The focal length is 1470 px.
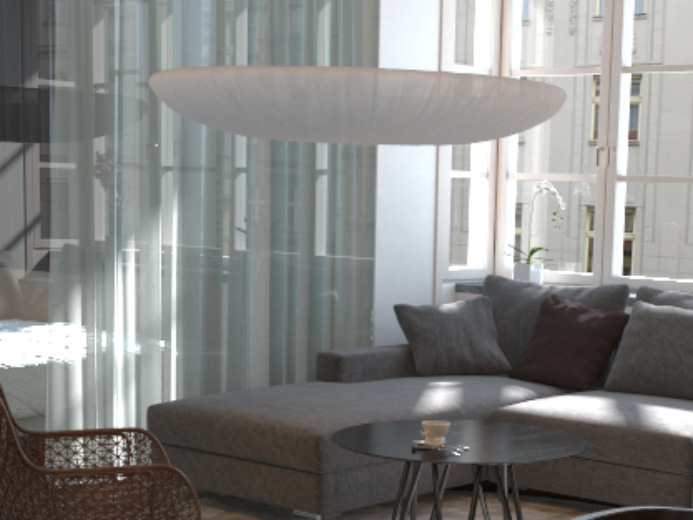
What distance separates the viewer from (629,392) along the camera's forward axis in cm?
627

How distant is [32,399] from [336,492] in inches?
50.3

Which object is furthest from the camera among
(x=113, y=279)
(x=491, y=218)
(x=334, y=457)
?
(x=491, y=218)

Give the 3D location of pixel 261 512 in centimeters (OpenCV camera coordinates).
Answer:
(-34, 100, 578)

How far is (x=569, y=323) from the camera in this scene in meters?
6.59

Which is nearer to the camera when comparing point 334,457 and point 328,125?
point 328,125

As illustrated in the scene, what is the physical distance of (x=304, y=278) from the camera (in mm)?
6833

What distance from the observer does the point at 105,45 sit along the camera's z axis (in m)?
5.97

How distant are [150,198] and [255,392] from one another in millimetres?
901

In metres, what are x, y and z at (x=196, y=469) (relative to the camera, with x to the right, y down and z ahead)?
(-0.58, 0.82, 5.75)

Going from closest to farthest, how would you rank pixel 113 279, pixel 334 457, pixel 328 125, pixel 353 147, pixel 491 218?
pixel 328 125
pixel 334 457
pixel 113 279
pixel 353 147
pixel 491 218

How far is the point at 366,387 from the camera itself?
6.26m

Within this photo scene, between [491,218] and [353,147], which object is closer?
[353,147]

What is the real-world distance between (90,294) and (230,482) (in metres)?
0.96

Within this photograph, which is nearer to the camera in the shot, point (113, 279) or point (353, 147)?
point (113, 279)

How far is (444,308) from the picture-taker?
22.7 feet

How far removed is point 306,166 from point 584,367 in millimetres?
1563

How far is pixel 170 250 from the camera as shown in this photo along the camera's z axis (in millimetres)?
6247

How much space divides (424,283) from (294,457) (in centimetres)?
226

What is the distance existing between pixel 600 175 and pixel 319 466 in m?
2.77

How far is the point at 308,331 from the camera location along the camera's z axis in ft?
22.5

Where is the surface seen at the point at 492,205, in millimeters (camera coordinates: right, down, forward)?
(777, -288, 7831)

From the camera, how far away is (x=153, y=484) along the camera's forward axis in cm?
441
